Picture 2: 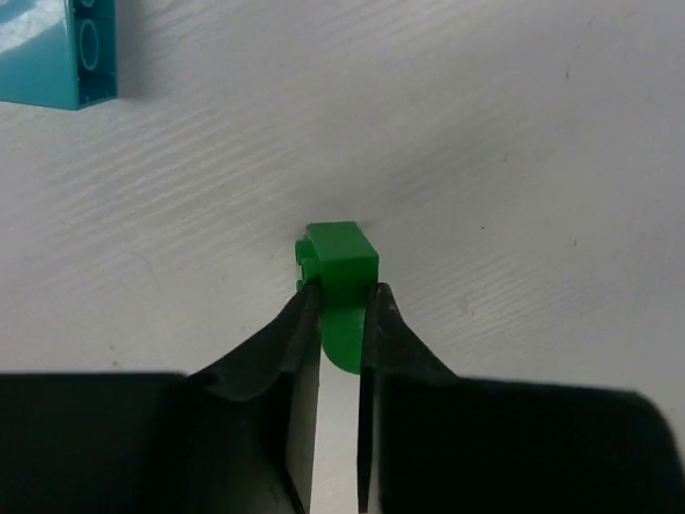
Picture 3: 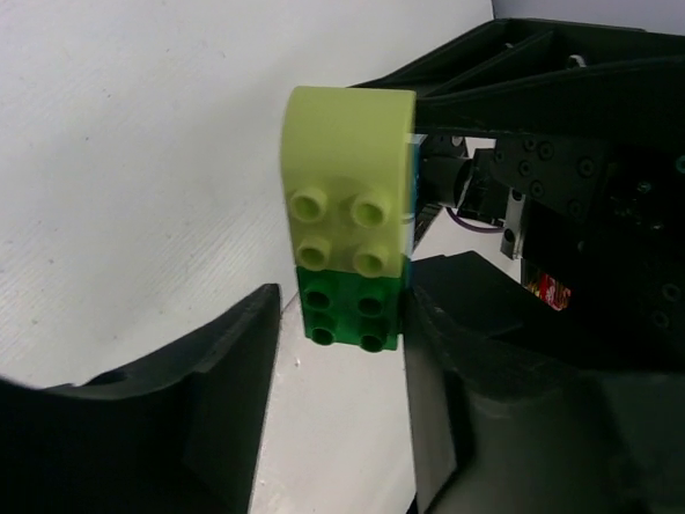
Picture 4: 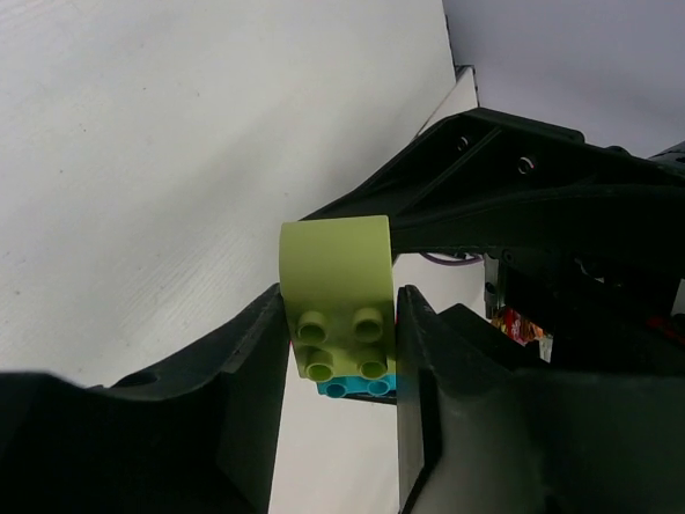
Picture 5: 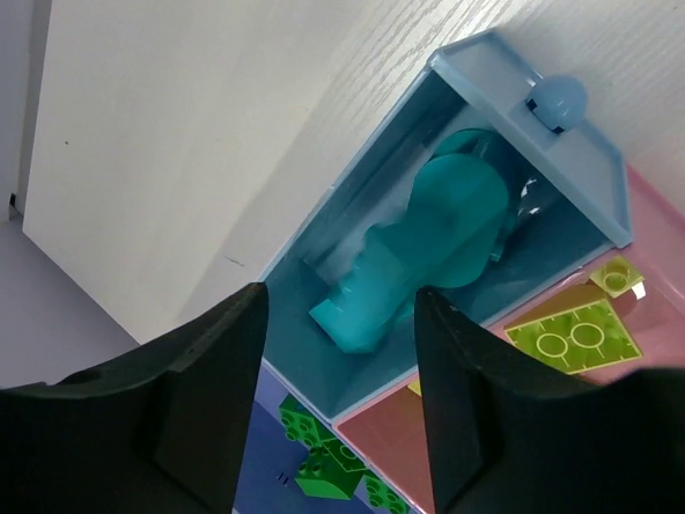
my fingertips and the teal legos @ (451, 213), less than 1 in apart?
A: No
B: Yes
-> A
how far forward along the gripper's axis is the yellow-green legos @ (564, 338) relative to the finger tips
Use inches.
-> 0.5 in
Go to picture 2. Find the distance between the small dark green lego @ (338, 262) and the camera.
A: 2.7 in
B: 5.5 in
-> B
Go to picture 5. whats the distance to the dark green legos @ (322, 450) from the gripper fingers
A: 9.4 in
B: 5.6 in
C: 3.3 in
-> A
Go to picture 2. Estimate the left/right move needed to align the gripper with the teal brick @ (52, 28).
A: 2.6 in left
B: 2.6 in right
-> A
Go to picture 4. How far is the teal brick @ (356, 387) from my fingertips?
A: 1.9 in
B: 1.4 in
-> B
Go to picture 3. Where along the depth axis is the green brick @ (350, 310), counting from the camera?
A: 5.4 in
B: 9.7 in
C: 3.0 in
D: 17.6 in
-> A
